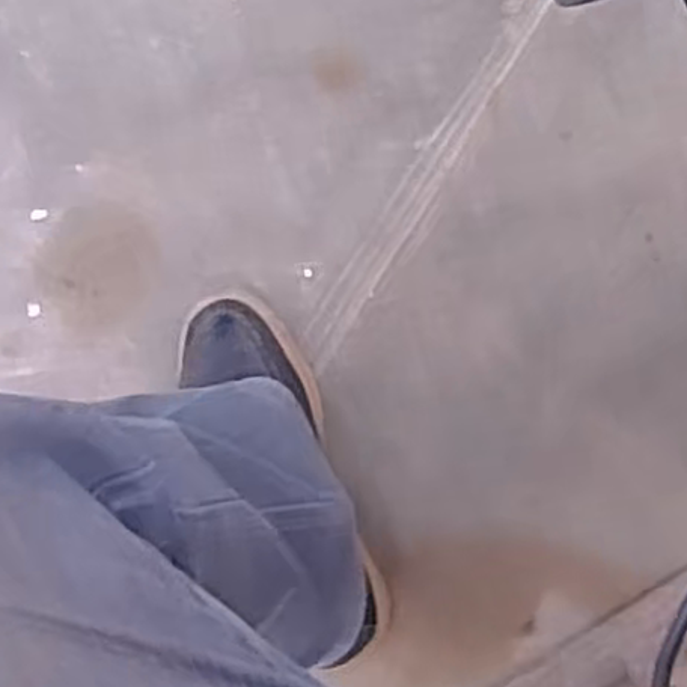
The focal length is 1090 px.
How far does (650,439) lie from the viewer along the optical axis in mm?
777

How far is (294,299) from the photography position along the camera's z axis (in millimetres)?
795

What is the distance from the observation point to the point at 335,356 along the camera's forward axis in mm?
793

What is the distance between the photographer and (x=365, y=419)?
0.792 m

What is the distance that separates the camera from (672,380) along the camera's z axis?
0.765 metres

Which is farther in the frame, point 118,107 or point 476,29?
point 118,107

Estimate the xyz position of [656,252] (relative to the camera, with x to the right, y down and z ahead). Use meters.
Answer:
(0.220, -0.064, 0.746)

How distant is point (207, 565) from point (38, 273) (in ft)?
1.323

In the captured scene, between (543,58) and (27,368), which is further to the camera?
(27,368)

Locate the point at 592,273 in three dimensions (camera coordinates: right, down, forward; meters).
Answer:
(0.177, -0.050, 0.756)

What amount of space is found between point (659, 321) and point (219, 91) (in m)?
0.359

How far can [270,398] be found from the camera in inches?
28.04

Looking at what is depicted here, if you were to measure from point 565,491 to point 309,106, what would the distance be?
0.335 m

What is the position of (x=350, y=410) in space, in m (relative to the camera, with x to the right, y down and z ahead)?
(0.006, 0.047, 0.795)

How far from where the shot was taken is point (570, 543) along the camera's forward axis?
2.601 feet

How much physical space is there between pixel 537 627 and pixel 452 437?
0.152m

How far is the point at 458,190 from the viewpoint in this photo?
0.754 metres

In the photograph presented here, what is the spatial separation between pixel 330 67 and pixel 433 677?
44.5cm

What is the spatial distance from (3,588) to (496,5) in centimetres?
52.0

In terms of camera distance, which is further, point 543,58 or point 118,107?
point 118,107

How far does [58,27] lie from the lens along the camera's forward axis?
80.9cm
